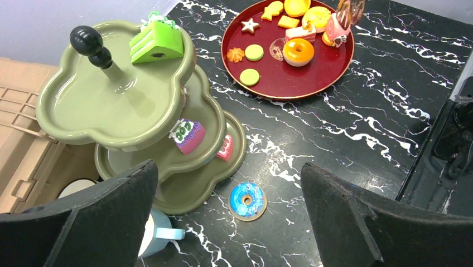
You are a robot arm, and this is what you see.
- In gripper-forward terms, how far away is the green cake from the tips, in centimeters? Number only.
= 16.2
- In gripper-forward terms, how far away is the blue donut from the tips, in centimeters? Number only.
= 12.5
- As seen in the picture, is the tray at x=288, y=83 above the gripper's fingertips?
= yes
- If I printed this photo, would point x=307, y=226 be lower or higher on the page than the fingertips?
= lower
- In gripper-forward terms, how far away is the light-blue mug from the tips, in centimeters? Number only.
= 3.6
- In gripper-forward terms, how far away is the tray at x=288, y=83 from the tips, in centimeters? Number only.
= 35.7
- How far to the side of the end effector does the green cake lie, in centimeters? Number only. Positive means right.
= -7.9
